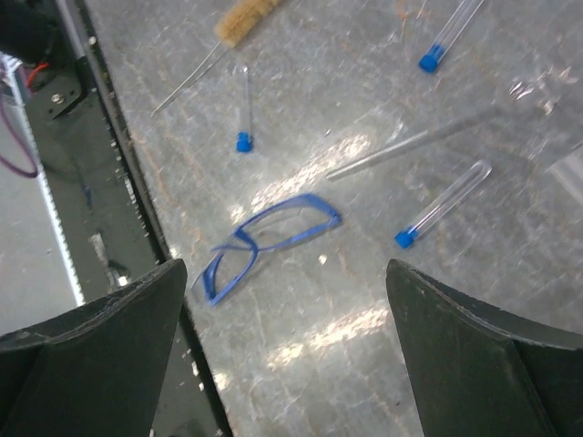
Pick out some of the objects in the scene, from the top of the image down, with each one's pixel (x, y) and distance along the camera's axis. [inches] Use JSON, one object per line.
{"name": "test tube brush", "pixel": [240, 20], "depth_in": 13.0}
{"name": "test tube with blue cap", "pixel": [453, 29], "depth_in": 10.9}
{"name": "test tube with blue cap", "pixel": [240, 72], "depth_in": 13.7}
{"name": "clear glass rod", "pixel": [455, 126], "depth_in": 10.9}
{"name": "clear plastic container", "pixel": [568, 171], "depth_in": 9.1}
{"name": "test tube with blue cap", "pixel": [455, 194], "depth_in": 10.8}
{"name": "blue safety glasses", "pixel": [297, 219], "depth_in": 12.6}

